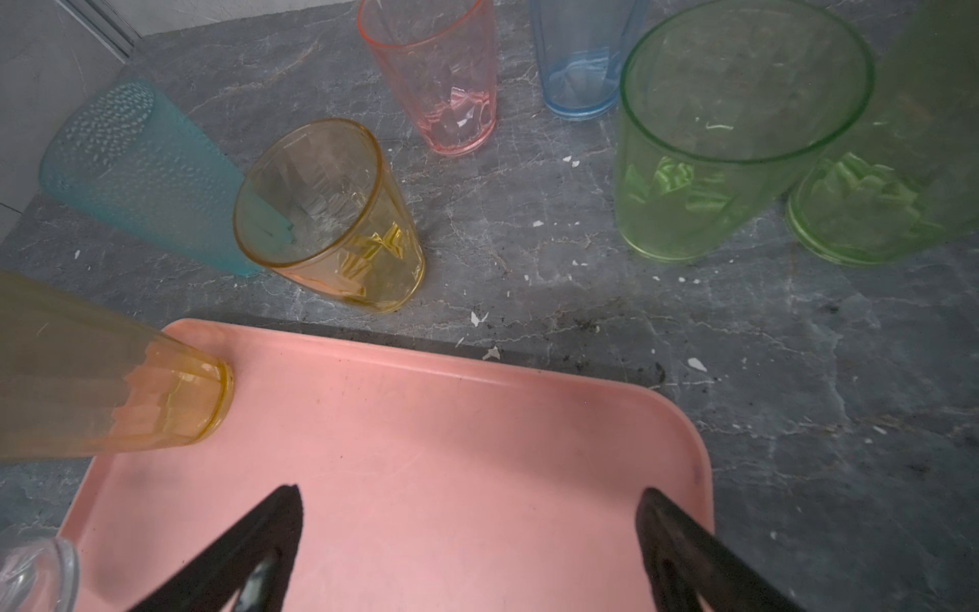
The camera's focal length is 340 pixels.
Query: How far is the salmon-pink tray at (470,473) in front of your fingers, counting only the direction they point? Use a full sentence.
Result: Moving straight along its axis, the tool tip reaches the level of the salmon-pink tray at (470,473) after 6.8 cm.
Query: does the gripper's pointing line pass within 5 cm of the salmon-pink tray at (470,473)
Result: nope
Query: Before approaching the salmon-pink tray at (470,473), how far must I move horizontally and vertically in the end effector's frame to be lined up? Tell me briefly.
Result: Move 0.3 cm right and 7.4 cm down.
